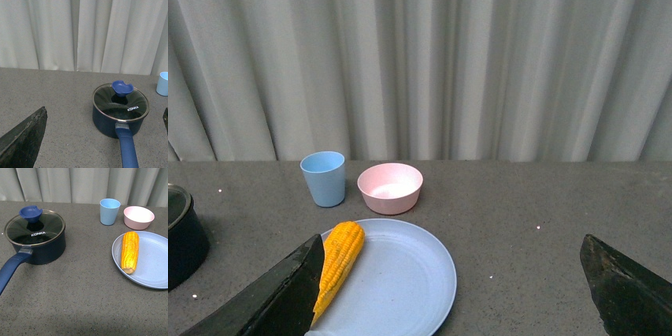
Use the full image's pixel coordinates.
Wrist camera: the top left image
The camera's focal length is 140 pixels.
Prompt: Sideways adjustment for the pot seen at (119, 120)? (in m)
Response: 0.061 m to the right

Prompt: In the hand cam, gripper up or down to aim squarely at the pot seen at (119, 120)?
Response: Down

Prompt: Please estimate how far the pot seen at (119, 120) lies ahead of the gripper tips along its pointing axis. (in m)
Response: 0.181 m

